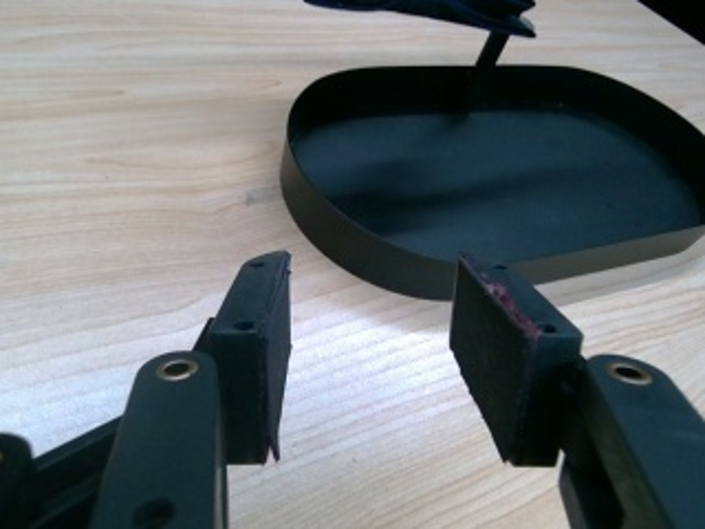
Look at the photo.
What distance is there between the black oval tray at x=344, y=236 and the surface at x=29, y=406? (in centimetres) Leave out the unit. 13.7
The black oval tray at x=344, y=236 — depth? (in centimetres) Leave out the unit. 21.6
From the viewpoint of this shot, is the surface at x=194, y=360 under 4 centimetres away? no
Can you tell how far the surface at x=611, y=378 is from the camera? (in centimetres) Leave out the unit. 6.8
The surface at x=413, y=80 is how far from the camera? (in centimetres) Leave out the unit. 30.8
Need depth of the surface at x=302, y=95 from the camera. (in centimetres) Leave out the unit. 25.7
